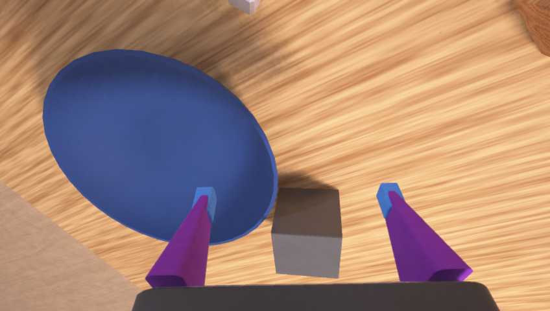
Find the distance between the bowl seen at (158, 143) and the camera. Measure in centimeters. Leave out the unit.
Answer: 24.4
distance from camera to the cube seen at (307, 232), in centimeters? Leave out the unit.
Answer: 21.2
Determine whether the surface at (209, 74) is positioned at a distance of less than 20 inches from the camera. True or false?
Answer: true
